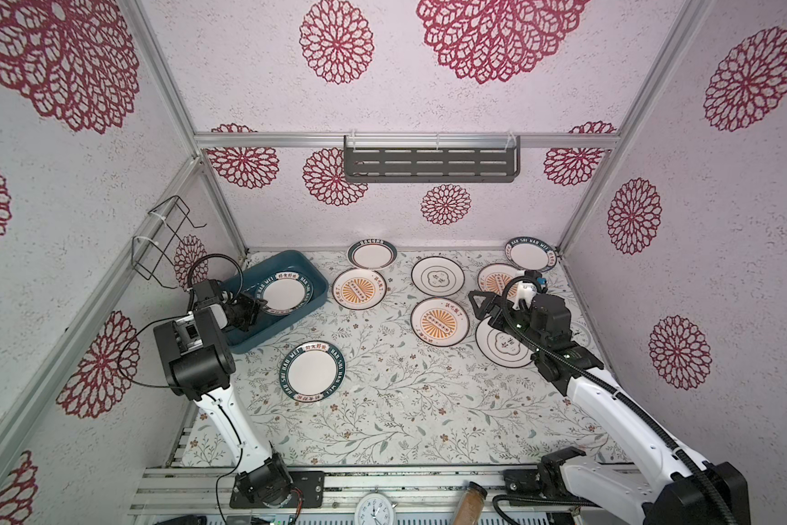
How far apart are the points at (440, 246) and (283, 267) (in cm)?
57.9
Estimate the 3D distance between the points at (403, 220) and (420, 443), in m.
0.72
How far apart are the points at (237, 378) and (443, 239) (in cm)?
82.8
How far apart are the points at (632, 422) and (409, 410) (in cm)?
51.0
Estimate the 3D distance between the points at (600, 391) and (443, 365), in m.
0.47
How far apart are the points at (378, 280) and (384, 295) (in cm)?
7.0
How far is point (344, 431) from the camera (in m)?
0.84
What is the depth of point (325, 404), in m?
0.88
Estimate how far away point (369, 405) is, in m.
0.88
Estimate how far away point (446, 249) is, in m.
1.27
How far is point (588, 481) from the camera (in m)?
0.58
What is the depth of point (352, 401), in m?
0.89
